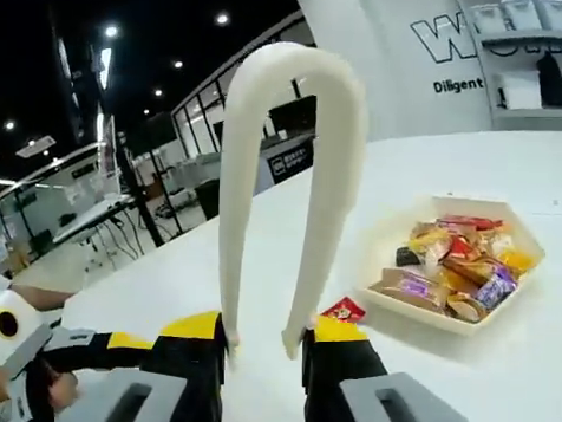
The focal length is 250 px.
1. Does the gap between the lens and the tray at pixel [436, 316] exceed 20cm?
Nope
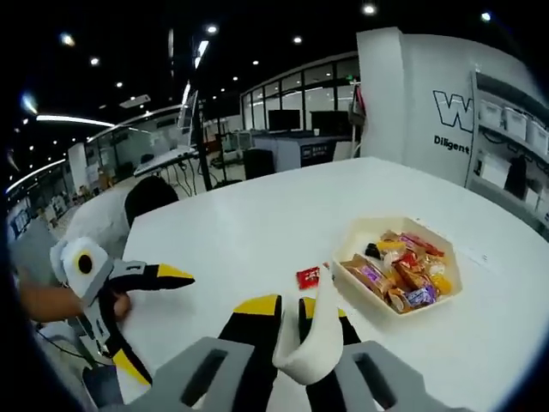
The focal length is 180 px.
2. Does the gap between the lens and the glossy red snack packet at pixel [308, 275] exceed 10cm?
Yep
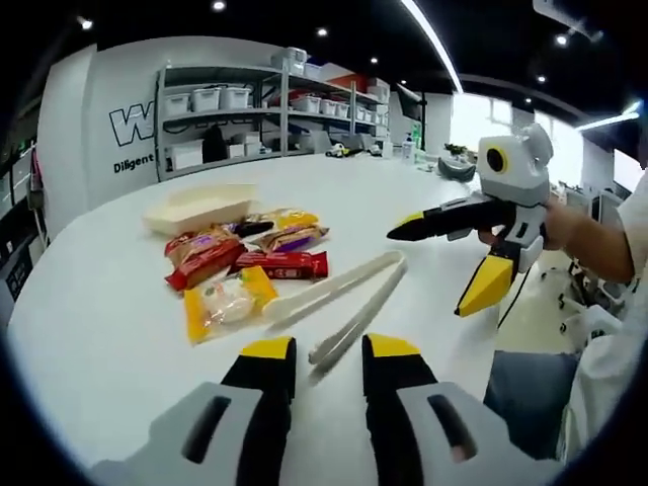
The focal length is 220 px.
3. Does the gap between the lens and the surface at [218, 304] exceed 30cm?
Nope
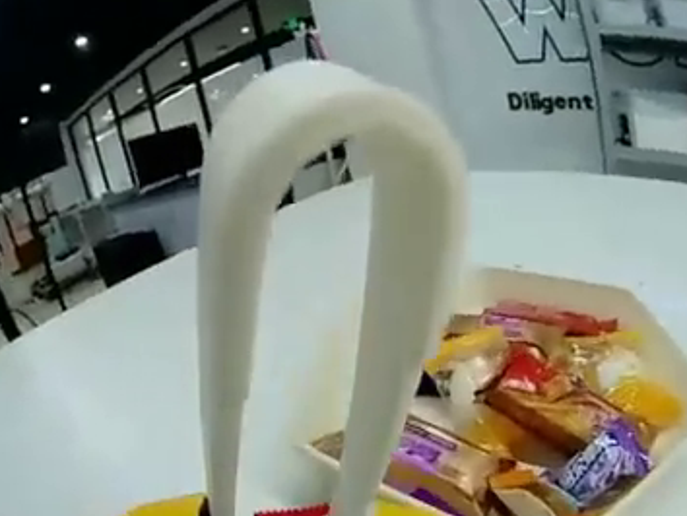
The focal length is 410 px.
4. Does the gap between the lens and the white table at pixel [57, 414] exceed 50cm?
Nope
